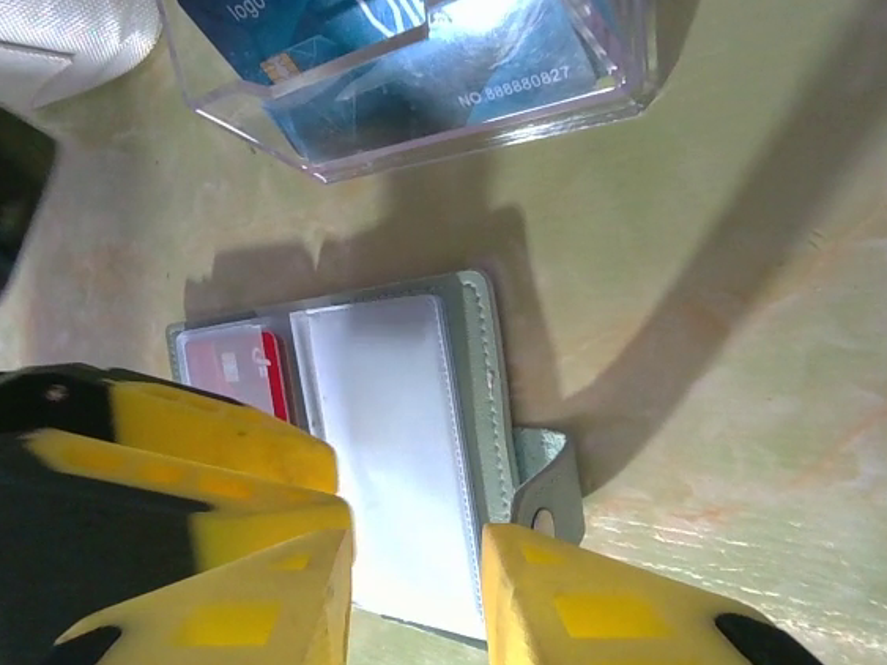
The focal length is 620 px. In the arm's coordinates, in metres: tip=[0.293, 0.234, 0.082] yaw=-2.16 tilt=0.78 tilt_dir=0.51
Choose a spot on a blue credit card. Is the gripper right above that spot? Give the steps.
Blue credit card: pixel (290, 3)
Going straight down, the gripper lands at: (550, 477)
Offset right in the image ≈ -0.058 m
Offset up in the image ≈ 0.102 m
Image right, in the arm's axes = (cos(yaw), sin(yaw)) = (cos(-2.16), sin(-2.16)) = (-0.556, -0.831)
Image up, in the arm's axes = (-sin(yaw), cos(yaw)) = (0.831, -0.556)
Move = offset right × image right + offset up × image up = -0.058 × (-0.556, -0.831) + 0.102 × (0.831, -0.556) = (0.117, -0.009) m
New position = tip + move = (0.293, 0.234) + (0.117, -0.009) = (0.410, 0.225) m
Distance to move = √(0.117² + (-0.009)²) = 0.117 m
Lined up (within 0.02 m)? 0.117 ≥ 0.02, so no
